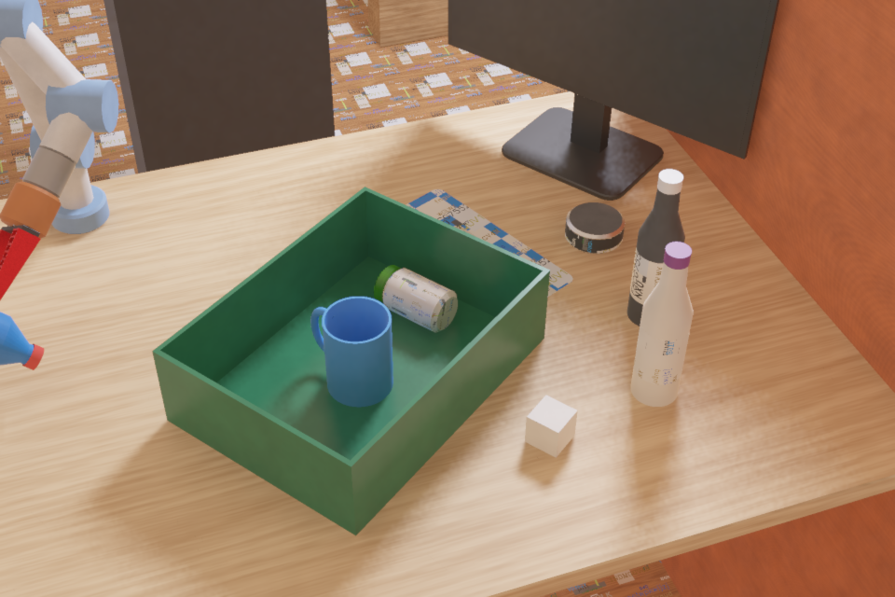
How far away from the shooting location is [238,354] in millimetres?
1557

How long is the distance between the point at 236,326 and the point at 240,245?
0.252 m

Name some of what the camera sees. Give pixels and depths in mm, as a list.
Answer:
- bottle (664, 332): 1437 mm

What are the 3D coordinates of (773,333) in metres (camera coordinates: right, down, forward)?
(0.438, 0.047, 1.623)

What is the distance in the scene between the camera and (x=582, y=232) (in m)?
1.727

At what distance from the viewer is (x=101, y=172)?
3392mm

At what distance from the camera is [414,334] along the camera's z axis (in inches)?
63.47

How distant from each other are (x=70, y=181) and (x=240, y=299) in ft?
1.275

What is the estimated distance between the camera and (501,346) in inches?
59.03

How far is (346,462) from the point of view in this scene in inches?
50.92

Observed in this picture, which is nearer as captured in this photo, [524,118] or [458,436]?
[458,436]

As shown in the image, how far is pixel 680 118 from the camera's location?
69.63 inches

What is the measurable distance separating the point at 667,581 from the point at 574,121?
0.991 metres

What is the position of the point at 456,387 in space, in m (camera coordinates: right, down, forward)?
(0.011, 0.106, 1.436)

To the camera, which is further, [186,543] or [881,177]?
[881,177]

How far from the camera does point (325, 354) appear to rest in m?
1.488

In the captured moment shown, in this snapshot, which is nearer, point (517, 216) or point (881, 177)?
point (881, 177)

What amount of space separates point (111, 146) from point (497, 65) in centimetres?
121.8
